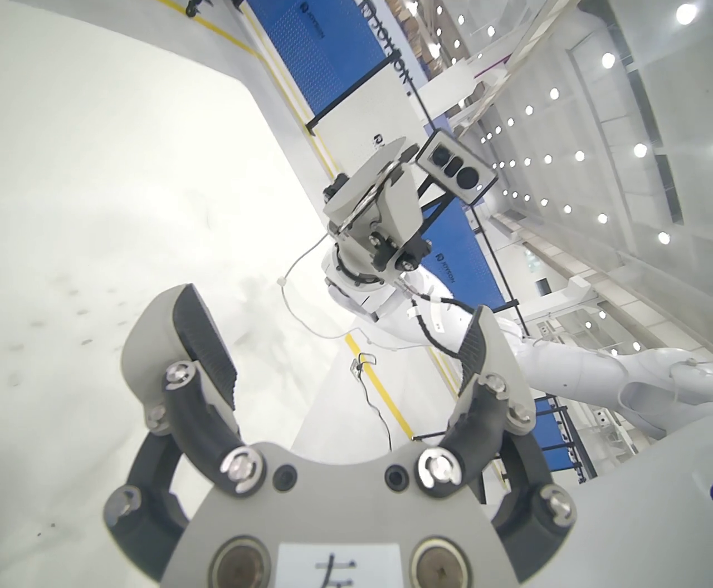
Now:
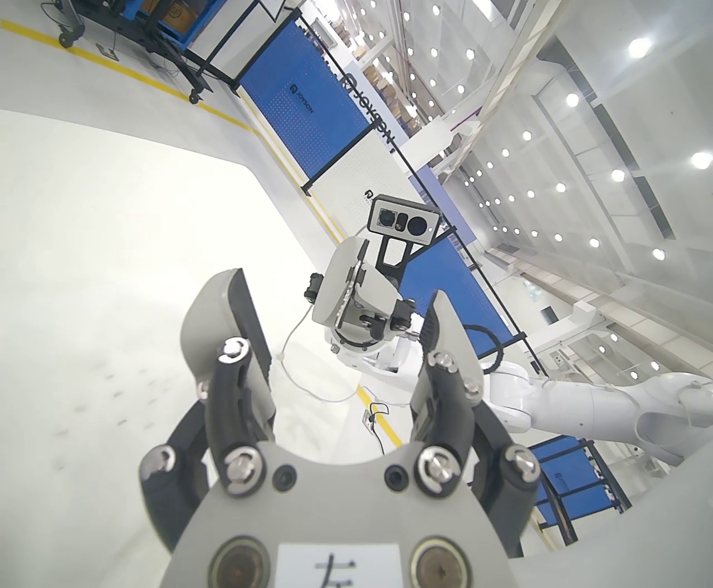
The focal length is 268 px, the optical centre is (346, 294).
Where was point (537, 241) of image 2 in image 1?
[545, 210]
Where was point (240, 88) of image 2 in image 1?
[244, 3]
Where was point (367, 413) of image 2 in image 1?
[355, 362]
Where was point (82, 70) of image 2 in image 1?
out of view
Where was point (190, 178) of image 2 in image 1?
[174, 84]
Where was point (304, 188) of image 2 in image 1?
[308, 126]
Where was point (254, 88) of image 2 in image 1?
[260, 4]
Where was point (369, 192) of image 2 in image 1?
[378, 137]
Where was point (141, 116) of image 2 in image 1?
[131, 27]
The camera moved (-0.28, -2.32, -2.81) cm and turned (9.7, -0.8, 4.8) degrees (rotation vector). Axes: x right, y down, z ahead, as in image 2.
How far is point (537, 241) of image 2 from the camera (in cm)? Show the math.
Match in image 1: (545, 210)
Lens distortion: too large to triangulate
Estimated depth ≈ 680.7 cm
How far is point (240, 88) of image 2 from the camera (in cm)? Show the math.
Match in image 1: (244, 3)
Lens distortion: too large to triangulate
Estimated depth ≈ 300.8 cm
